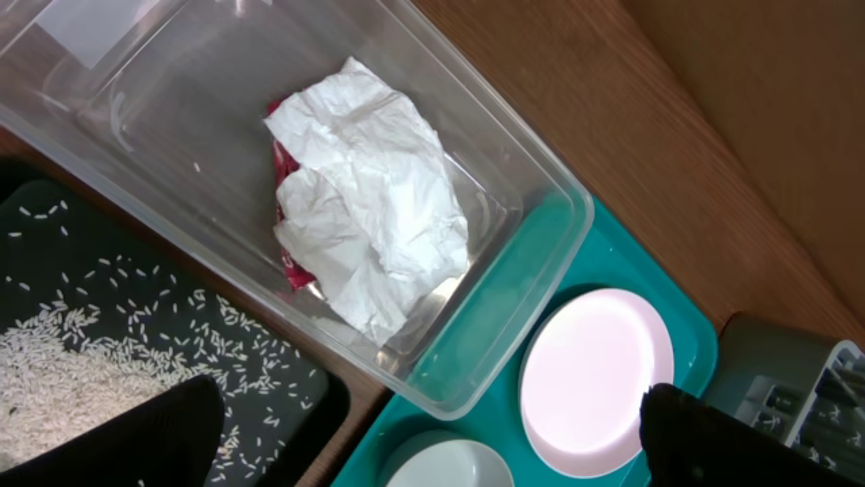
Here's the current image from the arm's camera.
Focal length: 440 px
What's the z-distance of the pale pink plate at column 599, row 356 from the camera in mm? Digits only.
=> 444
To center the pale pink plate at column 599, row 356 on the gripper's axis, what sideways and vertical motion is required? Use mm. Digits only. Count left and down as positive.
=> [-167, 225]
